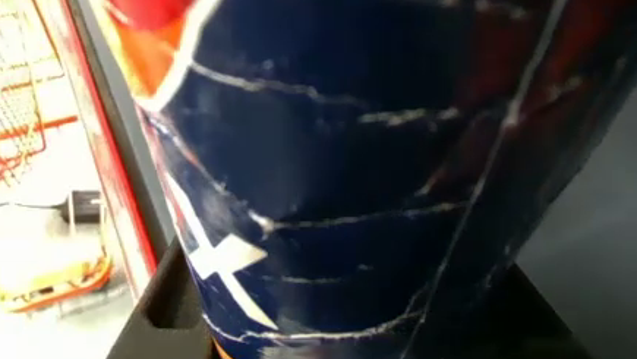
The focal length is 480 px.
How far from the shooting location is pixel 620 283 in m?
0.251

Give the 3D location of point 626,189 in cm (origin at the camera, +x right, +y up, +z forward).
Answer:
(17.9, -0.6, 28.7)

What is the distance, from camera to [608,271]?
0.836 ft

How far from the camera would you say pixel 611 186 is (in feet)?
0.943

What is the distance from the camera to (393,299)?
0.211 feet

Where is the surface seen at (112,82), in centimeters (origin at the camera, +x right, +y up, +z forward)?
(-14.7, 6.9, 33.6)

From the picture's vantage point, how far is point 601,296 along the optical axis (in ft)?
0.809

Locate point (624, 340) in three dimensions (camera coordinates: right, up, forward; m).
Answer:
(0.147, -0.078, 0.234)

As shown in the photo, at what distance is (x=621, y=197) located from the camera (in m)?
0.283

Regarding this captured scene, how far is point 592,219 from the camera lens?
10.79 inches

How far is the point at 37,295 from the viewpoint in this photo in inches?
44.81

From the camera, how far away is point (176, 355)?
8.0cm
